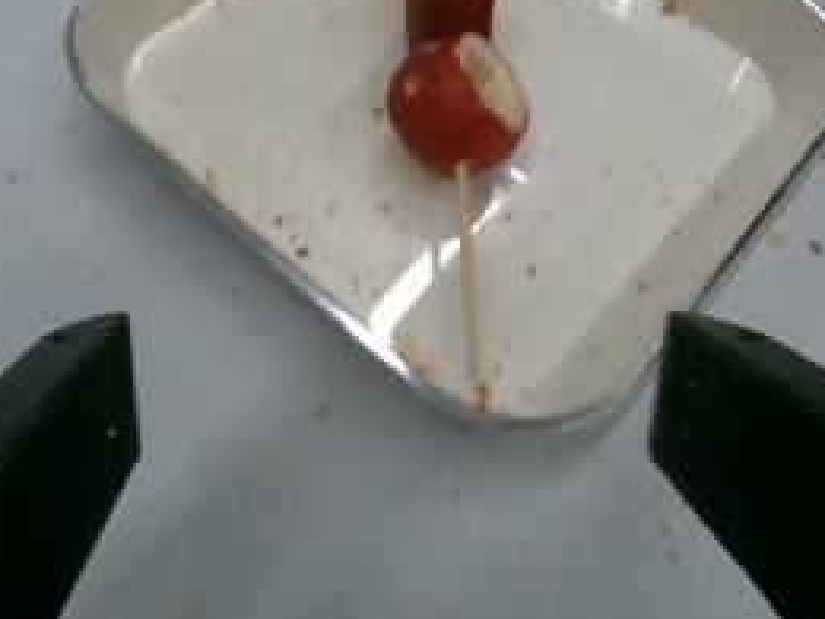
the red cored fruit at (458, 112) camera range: 15.0 cm
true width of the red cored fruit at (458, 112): 2.9 cm
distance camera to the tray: 18.4 cm
